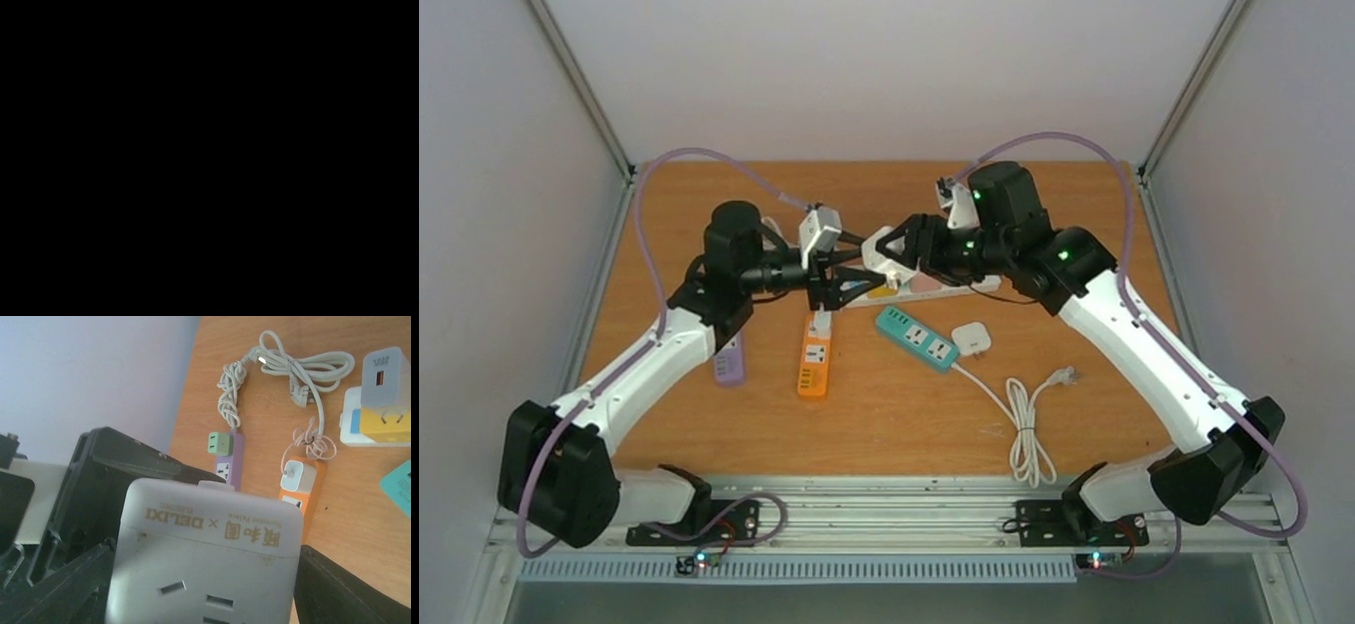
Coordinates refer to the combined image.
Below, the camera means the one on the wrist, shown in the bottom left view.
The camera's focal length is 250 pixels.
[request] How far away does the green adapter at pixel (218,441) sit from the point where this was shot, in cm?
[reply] 47.1
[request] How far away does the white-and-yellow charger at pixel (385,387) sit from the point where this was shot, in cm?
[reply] 21.8
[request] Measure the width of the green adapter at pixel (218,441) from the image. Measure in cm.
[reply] 5.0
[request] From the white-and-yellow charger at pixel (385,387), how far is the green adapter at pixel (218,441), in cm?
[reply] 28.6
